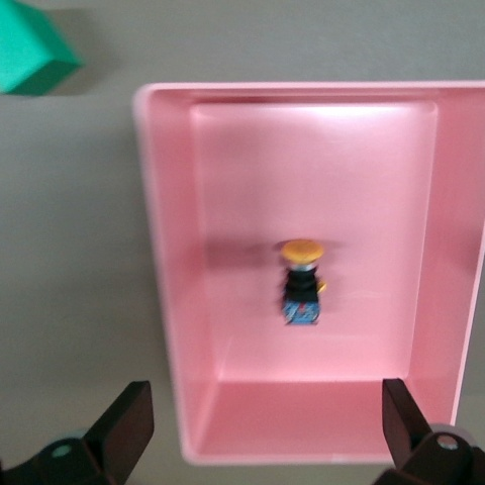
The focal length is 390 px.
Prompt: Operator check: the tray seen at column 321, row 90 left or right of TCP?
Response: right

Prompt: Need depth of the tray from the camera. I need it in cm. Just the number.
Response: 26.3

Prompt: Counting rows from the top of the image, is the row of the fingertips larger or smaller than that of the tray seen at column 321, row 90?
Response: larger

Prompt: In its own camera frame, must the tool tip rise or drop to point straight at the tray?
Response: up

